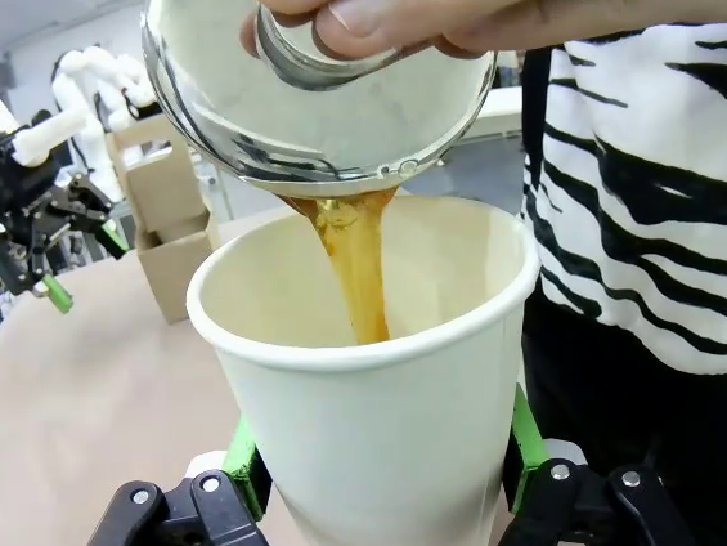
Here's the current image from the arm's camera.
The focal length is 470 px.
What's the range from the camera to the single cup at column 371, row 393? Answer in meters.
About 0.078 m.

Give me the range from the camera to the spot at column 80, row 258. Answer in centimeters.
Maybe 192.5 cm.

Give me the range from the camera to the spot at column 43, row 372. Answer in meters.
Somewhere near 0.456 m.

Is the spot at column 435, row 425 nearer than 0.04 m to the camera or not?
no

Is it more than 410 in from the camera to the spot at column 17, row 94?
no

